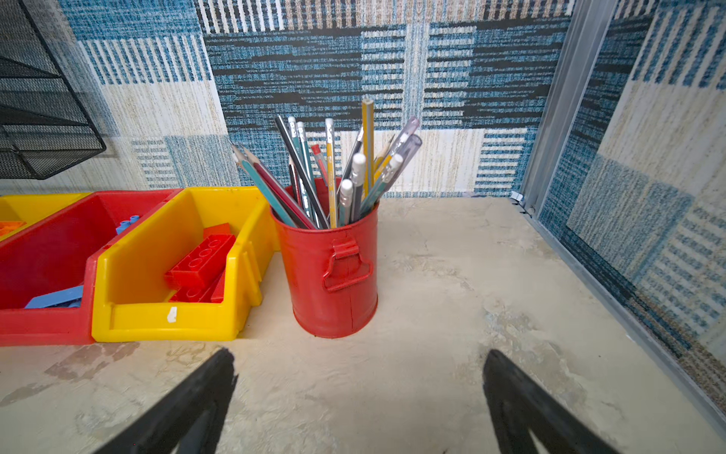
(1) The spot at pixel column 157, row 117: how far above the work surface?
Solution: 12.6 cm
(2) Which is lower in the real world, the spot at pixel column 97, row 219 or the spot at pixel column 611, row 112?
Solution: the spot at pixel column 97, row 219
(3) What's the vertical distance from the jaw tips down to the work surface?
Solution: 12.3 cm
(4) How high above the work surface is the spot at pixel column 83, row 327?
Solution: 3.7 cm
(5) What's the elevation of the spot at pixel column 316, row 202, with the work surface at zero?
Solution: 11.1 cm
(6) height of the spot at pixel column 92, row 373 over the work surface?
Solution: 0.0 cm
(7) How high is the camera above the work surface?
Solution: 21.6 cm
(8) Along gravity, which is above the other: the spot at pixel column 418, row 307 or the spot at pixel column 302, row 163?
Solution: the spot at pixel column 302, row 163
